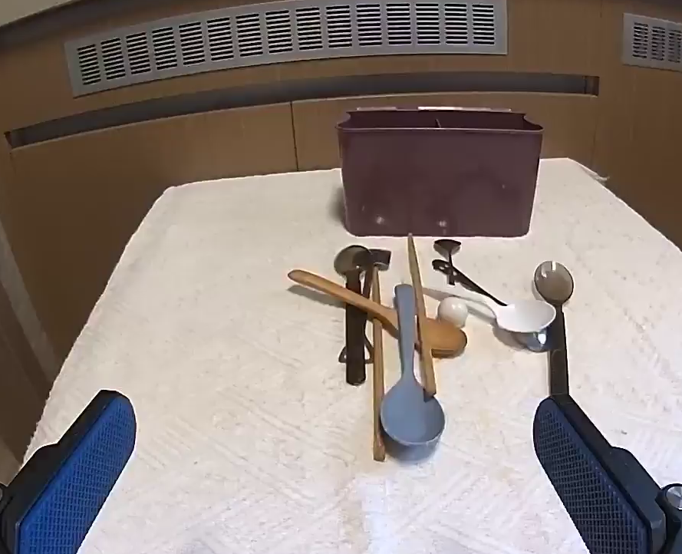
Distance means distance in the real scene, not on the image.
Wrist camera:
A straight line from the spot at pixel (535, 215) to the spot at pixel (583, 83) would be 27.8 centimeters long.
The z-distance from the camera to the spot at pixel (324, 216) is 48.2 centimeters.
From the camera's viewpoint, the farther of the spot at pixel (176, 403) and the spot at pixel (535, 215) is the spot at pixel (535, 215).
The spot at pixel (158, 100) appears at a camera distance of 56.0 centimeters.
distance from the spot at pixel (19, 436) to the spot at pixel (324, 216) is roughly 74.2 centimeters
